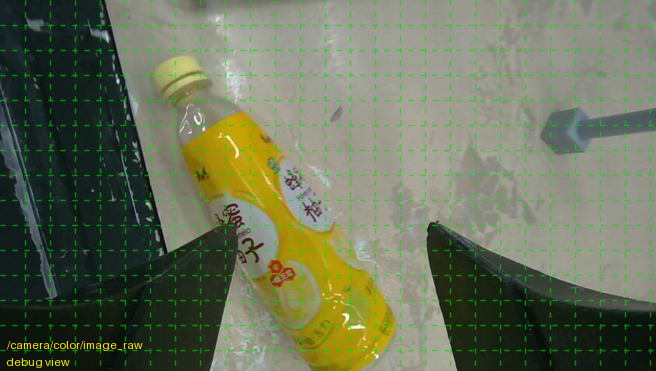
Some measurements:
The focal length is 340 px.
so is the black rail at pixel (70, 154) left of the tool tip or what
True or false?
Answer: True
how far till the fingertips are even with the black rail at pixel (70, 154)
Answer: 7.2 cm
